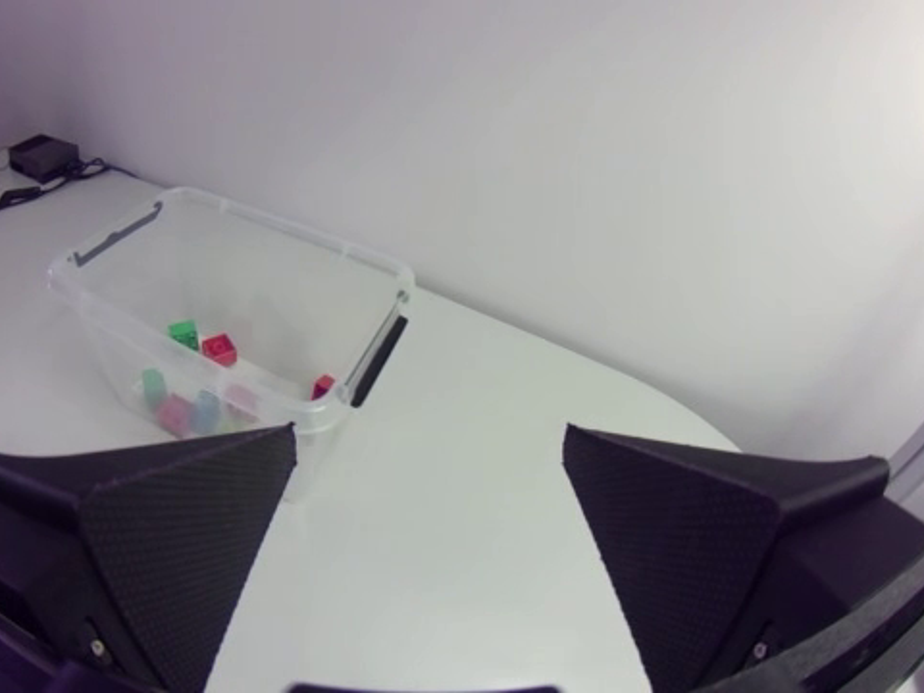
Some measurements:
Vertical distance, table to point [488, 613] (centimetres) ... 0
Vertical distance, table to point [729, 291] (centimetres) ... 19
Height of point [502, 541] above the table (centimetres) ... 0
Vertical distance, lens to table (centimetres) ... 37
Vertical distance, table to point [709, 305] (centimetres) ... 16
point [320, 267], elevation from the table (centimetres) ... 15
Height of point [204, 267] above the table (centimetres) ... 10
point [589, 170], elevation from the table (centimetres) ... 26
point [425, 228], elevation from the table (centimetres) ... 9
